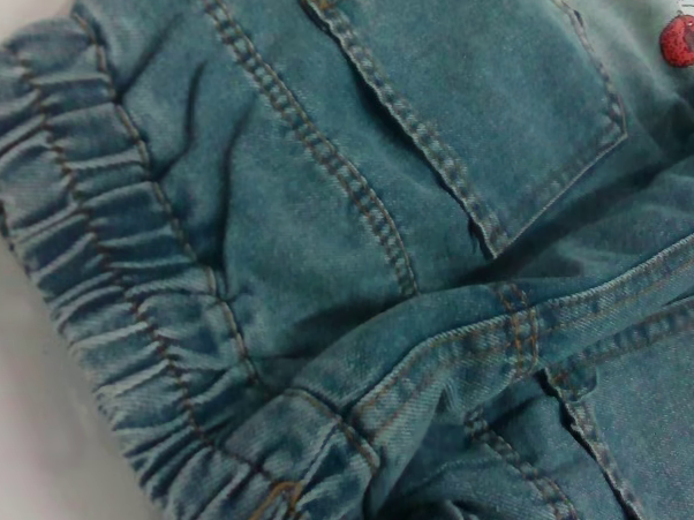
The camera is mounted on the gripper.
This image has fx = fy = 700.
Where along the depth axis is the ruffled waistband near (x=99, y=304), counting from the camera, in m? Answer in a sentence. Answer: Relative to the camera, the ruffled waistband near (x=99, y=304) sits at a depth of 0.186 metres.
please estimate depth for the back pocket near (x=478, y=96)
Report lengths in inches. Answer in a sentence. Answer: Along the camera's viewing axis, the back pocket near (x=478, y=96) is 11.3 inches out.
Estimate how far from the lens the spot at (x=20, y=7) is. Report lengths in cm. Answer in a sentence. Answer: The camera sees the spot at (x=20, y=7) at a depth of 21.4 centimetres.
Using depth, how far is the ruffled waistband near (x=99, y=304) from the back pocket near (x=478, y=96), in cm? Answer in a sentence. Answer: The actual distance between the ruffled waistband near (x=99, y=304) and the back pocket near (x=478, y=96) is close to 17.5 centimetres.
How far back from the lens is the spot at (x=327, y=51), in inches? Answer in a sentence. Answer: The distance between the lens and the spot at (x=327, y=51) is 10.1 inches.
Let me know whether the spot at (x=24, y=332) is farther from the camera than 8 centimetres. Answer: Yes
